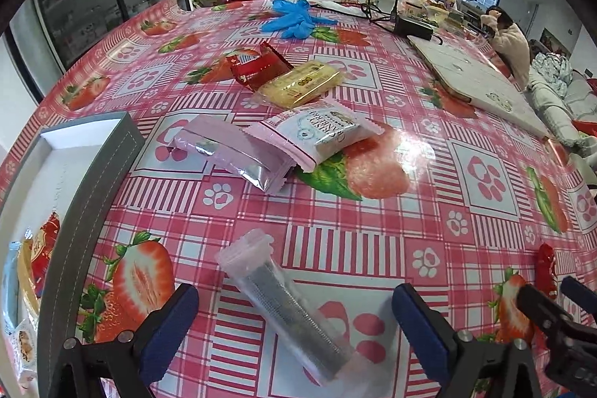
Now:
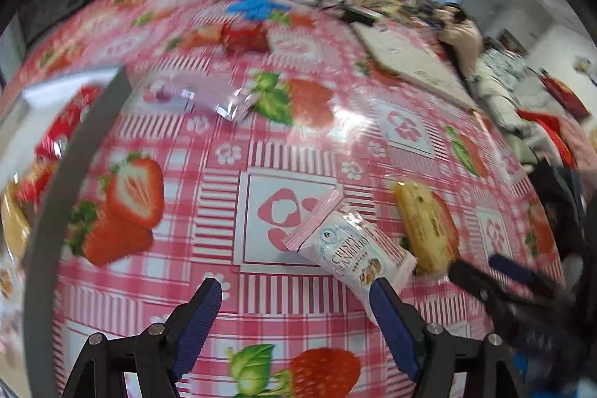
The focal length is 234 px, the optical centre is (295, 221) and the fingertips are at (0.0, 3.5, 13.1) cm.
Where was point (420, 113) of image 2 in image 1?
[501, 154]
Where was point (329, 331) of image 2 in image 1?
out of view
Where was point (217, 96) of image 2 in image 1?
[244, 153]
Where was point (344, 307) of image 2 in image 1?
out of view
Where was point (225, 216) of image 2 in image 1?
[249, 338]
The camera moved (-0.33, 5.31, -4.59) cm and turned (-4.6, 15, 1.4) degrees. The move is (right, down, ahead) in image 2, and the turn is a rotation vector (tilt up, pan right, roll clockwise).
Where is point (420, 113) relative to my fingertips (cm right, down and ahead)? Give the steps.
Same point in image 1: (501, 154)
Lens distortion: too large to triangulate
Depth by eye ≈ 25.0 cm
Right of the camera ≈ 16.4 cm
Down from the camera ≈ -14.1 cm
Offset = (right, down, depth) − fingertips = (16.4, -14.1, 25.0) − (0.0, 3.5, 13.1) = (16.4, -17.6, 11.9) cm
Is that point where the fingertips would close? no
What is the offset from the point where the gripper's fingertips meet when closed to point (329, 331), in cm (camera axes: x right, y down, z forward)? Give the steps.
Same point in image 1: out of view, so can't triangulate
Depth by eye ≈ 13.2 cm
Right of the camera ≈ 2.1 cm
Down from the camera ≈ 6.9 cm
Offset = (right, down, depth) − fingertips = (2.1, 6.9, 13.2) − (0.0, 3.5, 13.1) = (2.1, 3.4, 0.1) cm
Is that point where the fingertips would close? no
